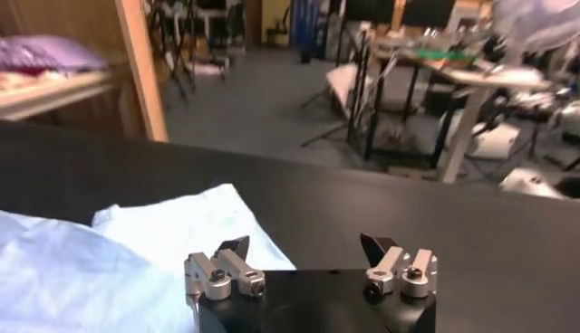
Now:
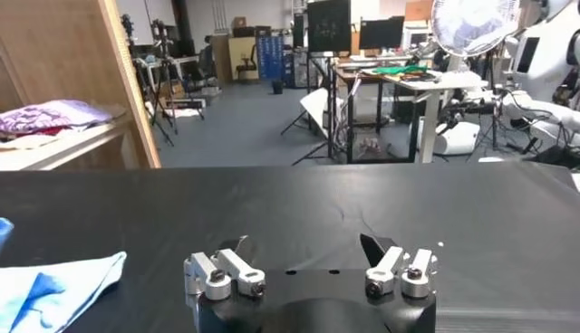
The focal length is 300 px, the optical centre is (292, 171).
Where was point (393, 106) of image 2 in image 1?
[426, 94]
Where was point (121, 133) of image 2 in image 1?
[119, 85]
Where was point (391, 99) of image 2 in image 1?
[426, 86]
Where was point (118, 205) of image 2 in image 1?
[58, 184]
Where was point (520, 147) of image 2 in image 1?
[560, 162]
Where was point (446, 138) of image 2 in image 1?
[479, 139]
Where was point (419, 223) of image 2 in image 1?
[453, 290]
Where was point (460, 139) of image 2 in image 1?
[495, 142]
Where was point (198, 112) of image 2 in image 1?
[220, 72]
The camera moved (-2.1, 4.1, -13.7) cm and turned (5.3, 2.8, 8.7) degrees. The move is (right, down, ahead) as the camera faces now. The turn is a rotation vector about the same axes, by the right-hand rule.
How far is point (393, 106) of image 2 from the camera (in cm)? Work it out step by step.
In image 1: (426, 94)
Lens distortion: small
Corrected for the turn = (426, 94) rotated by (-5.3, -2.8, -8.7) degrees = (396, 107)
Shift in x = 396 − 393 = 3 px, too small to triangulate
Depth ≈ 375.6 cm
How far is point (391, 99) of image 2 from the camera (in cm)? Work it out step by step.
In image 1: (426, 86)
Lens distortion: small
Corrected for the turn = (426, 86) rotated by (-5.3, -2.8, -8.7) degrees = (394, 99)
Shift in x = 394 − 391 = 3 px, too small to triangulate
Depth ≈ 382.1 cm
